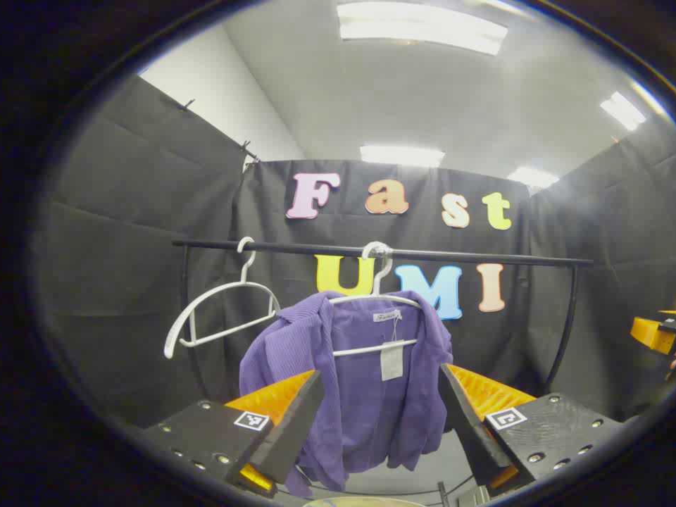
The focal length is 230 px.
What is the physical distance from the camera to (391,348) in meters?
0.379

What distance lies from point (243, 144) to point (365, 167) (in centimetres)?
92.0

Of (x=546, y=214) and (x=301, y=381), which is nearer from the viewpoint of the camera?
(x=301, y=381)

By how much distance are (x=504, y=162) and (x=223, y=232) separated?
3806 millimetres

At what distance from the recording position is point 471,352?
1008mm

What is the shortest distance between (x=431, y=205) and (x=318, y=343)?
120.7 cm

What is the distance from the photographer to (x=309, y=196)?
50.92 inches

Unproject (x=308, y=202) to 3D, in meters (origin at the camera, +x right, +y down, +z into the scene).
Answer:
(-0.183, -0.339, 1.287)

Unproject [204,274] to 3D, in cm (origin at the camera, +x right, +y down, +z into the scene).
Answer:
(-69.3, 11.4, 100.3)

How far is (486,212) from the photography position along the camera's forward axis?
3.828 feet

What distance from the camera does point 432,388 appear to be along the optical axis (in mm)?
333

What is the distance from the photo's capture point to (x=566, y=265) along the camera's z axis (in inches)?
11.13

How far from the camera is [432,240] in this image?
1.178m

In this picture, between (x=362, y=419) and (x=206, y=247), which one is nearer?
(x=362, y=419)

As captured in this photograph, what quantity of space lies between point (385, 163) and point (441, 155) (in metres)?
2.134

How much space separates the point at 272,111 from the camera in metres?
2.067

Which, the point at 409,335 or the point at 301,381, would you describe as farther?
the point at 409,335
